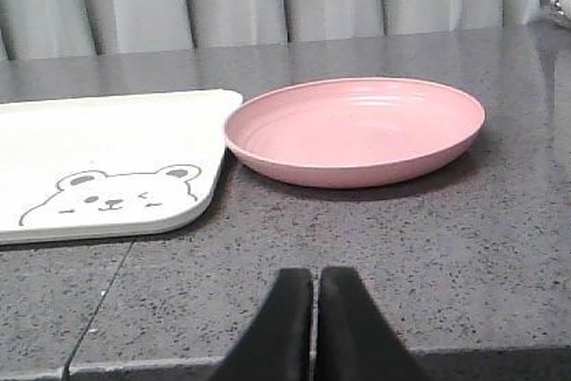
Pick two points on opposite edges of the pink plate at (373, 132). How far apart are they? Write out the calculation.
Actual span: about 18.6 cm
Edge pixels: (225, 132), (477, 132)
Span in pixels = 477 - 225 = 252 px
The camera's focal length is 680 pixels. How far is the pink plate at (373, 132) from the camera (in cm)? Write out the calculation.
Depth = focal length * actual span / span in pixels = 680 * 18.6 / 252 = 50.2 cm
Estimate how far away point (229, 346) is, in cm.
31.6
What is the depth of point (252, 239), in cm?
40.6
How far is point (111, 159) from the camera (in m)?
0.530
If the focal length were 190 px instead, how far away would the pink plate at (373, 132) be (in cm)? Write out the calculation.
Depth = focal length * actual span / span in pixels = 190 * 18.6 / 252 = 14.0 cm
